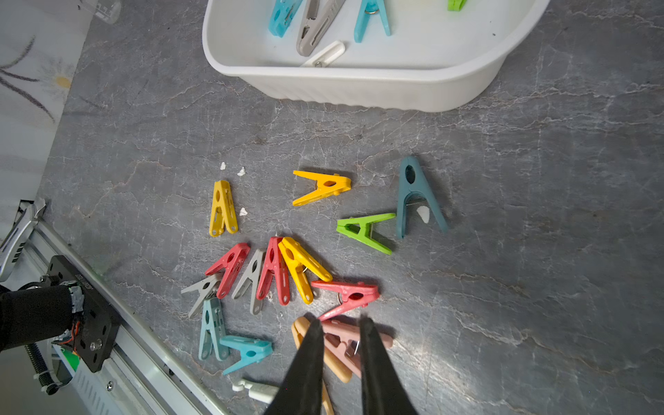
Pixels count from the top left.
Q1. How far is it, along the gripper's heading, from the fingertips to the pink peg near x=345, y=341? (Unit: mm) Return JSON.
A1. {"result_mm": 50}

Q2. Is the pink peg near x=345, y=341 left or right of the gripper, and by how much? (Unit: mm) Return JSON. Count right as positive.
A2. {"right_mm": 6}

Q3. Estimate the vertical offset, in the end effector's frame, from the end-effector axis to the pink peg near x=345, y=341. (Unit: mm) Return JSON. Use signs: + is up.
A3. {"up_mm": -78}

